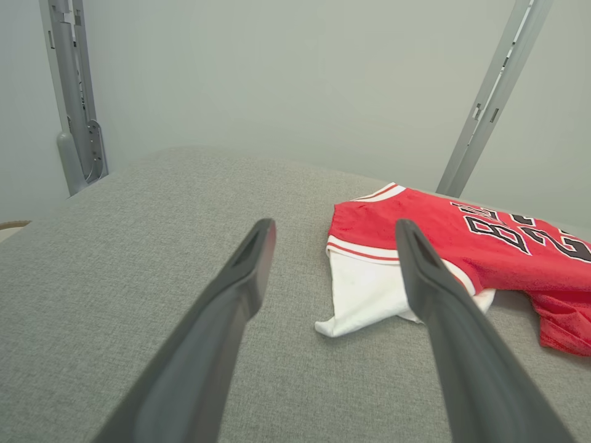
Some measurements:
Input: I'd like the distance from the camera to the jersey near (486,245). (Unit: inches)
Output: 11.0 in
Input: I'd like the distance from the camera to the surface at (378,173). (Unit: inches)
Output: 31.9 in
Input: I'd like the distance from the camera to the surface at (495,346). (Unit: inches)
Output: 2.4 in
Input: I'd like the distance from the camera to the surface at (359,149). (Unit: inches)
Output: 31.0 in
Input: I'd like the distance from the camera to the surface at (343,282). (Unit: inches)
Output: 10.7 in
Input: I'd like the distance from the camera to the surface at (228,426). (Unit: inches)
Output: 7.3 in
